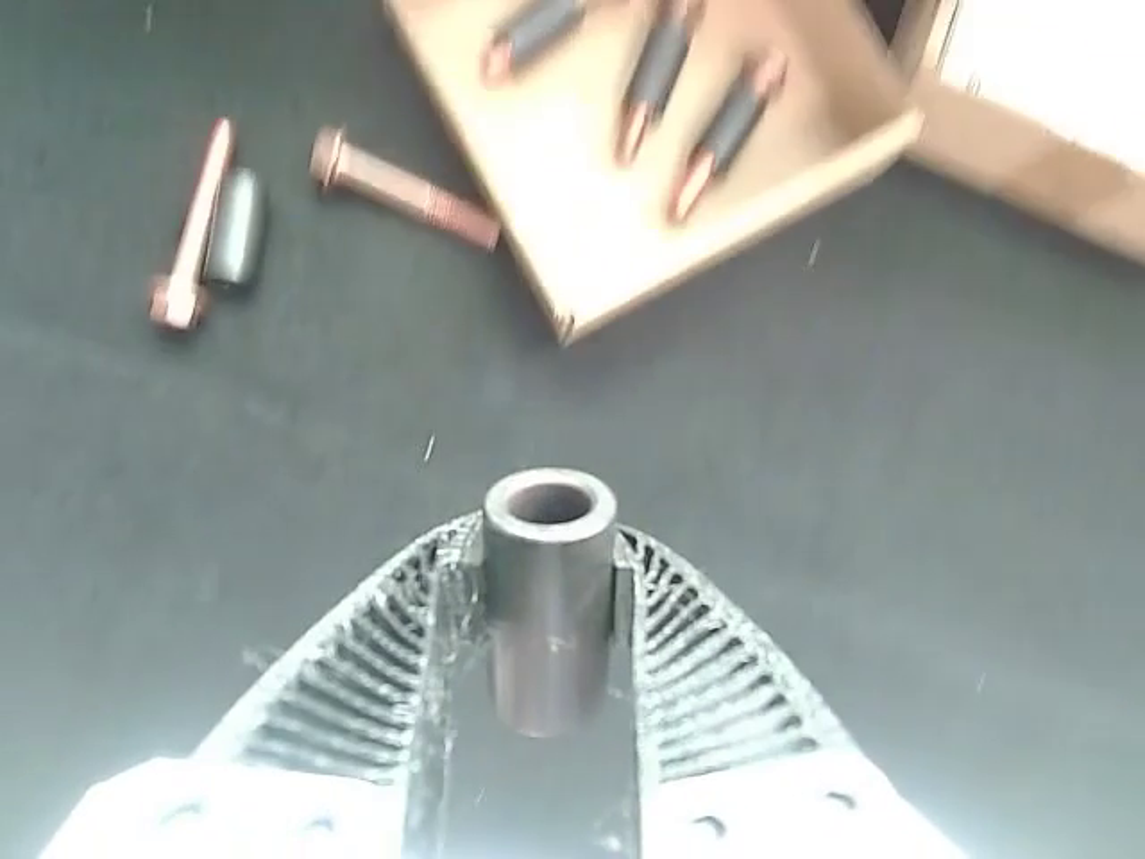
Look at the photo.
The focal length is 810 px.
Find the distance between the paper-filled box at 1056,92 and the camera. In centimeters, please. Maybe 32 cm.
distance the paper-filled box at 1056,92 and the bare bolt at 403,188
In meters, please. Around 0.26 m.
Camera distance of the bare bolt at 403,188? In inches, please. I'd say 12 in.
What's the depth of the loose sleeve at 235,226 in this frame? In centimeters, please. Depth: 30 cm.
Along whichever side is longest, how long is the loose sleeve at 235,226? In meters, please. Roughly 0.04 m at its longest.
